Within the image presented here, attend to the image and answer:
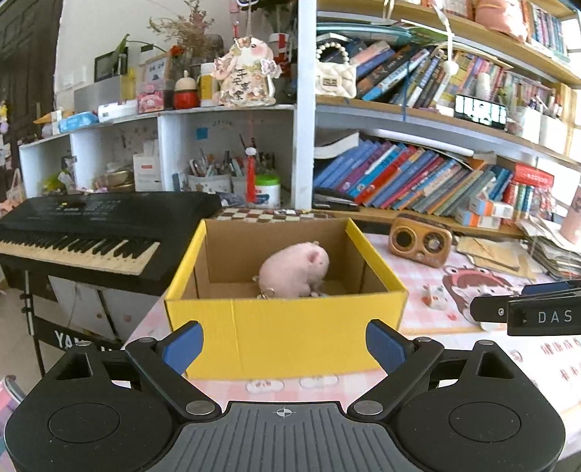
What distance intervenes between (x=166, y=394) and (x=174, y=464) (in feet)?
0.080

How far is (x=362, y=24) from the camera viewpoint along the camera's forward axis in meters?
0.532

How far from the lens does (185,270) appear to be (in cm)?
30.7

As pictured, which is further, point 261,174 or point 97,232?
point 261,174

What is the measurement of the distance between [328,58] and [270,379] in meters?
0.688

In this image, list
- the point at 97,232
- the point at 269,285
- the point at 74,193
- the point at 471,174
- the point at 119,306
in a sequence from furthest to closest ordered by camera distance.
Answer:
1. the point at 119,306
2. the point at 74,193
3. the point at 471,174
4. the point at 97,232
5. the point at 269,285

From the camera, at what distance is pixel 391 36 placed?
1.787ft

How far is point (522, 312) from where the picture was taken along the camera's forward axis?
11.4cm

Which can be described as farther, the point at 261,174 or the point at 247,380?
the point at 261,174

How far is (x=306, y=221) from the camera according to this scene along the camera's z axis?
0.452m

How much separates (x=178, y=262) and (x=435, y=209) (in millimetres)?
697

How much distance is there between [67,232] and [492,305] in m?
0.864

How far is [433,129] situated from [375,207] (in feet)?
1.060

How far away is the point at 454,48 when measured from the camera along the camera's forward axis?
1.875 ft

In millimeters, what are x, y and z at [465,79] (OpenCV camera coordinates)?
(487, -447, 602)

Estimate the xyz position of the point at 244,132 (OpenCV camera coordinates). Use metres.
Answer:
(-0.156, -0.356, 0.930)

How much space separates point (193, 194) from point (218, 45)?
0.463m

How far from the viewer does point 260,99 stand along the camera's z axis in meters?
0.612

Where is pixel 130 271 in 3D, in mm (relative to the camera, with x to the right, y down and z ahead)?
(-302, 63, 477)

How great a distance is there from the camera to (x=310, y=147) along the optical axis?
2.152 feet

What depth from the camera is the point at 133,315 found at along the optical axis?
1.023 metres

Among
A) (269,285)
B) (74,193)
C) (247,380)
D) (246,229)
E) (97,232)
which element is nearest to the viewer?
(247,380)
